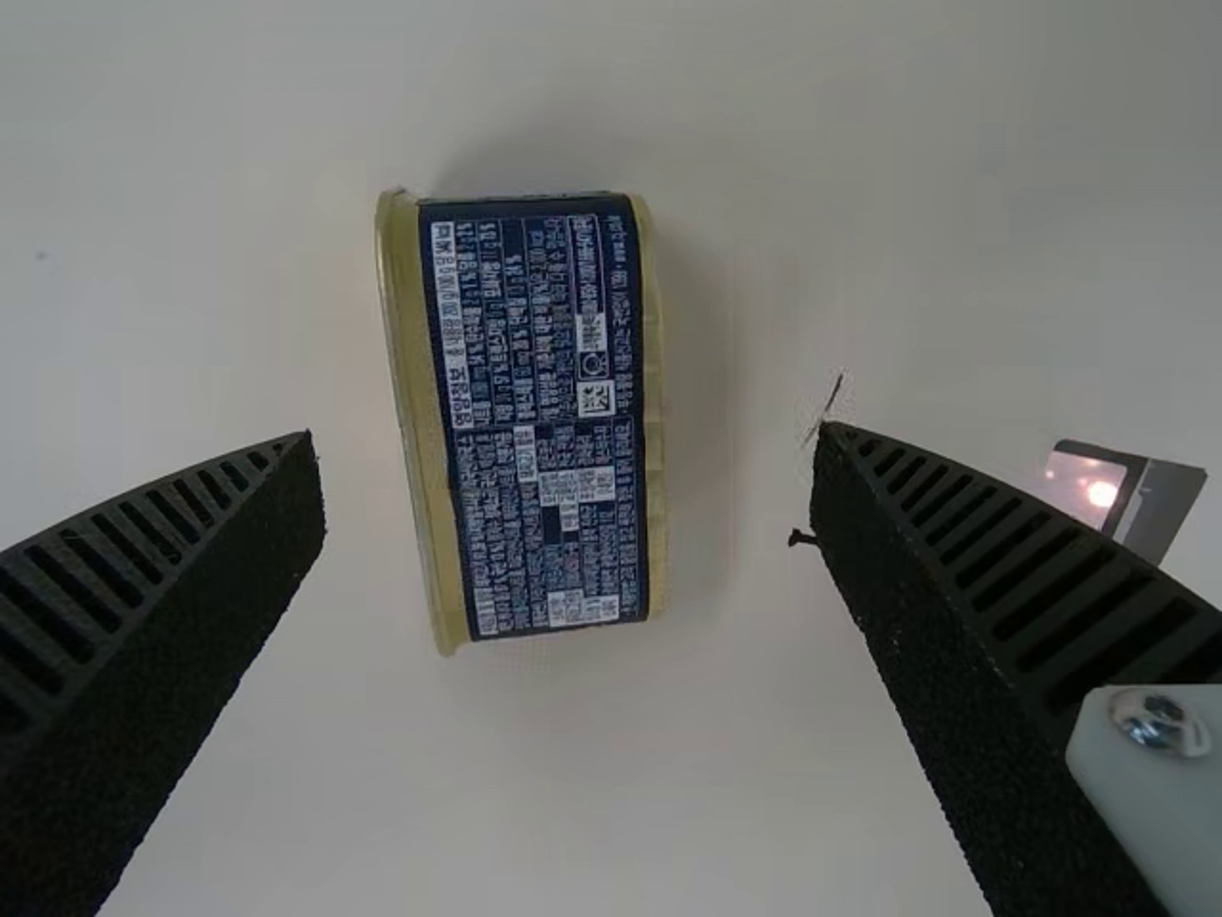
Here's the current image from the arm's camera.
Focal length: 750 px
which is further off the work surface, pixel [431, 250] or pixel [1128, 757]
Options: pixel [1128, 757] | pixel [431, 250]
pixel [1128, 757]
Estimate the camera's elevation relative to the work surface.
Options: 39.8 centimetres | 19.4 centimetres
19.4 centimetres
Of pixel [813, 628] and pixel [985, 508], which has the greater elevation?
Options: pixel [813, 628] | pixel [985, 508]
pixel [985, 508]
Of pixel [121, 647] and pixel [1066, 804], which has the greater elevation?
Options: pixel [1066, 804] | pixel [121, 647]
pixel [1066, 804]
